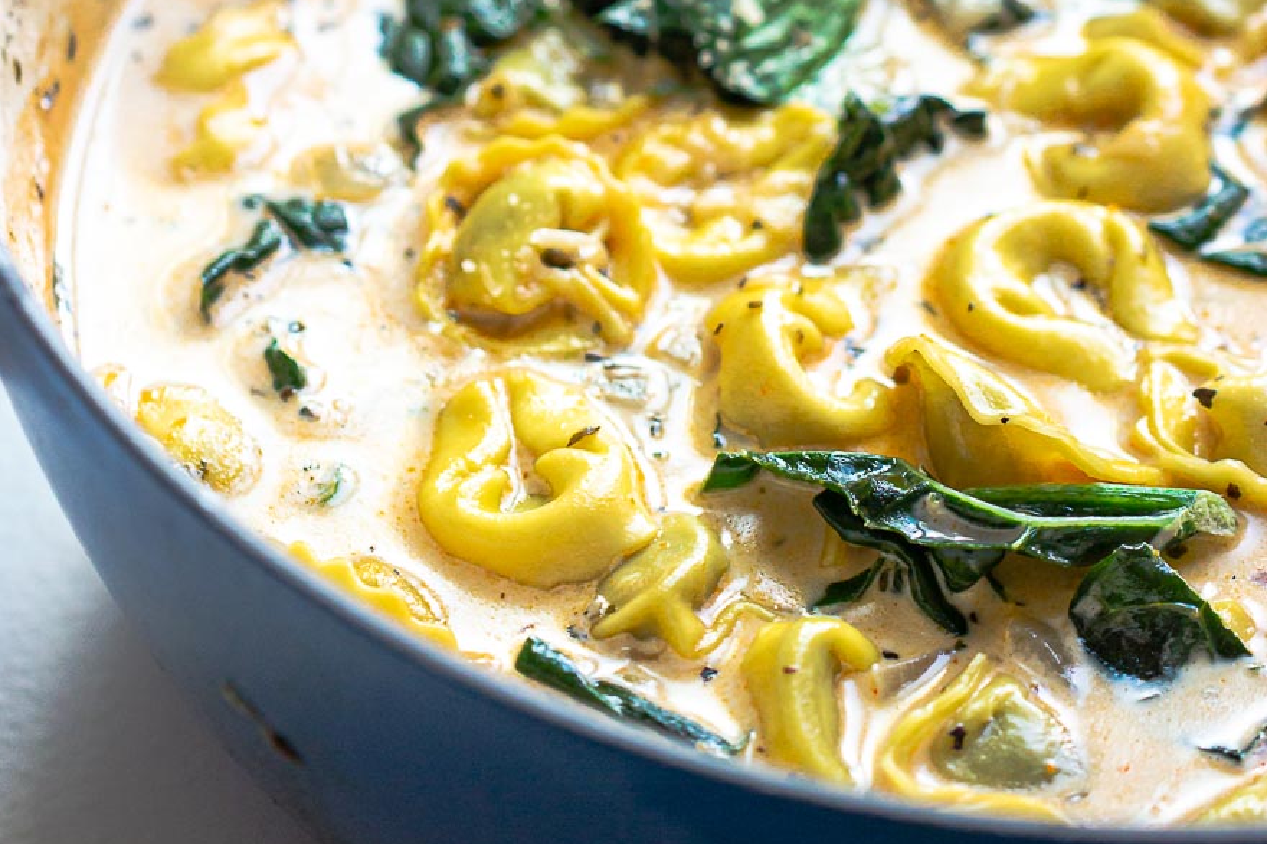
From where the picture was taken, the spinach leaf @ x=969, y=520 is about 17 in away.
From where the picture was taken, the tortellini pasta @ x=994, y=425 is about 17 in away.
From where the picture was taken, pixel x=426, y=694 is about 14 in away.
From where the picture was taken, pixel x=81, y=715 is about 18 in away.
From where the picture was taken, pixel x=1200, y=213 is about 18 in away.
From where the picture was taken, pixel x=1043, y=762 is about 16 in away.
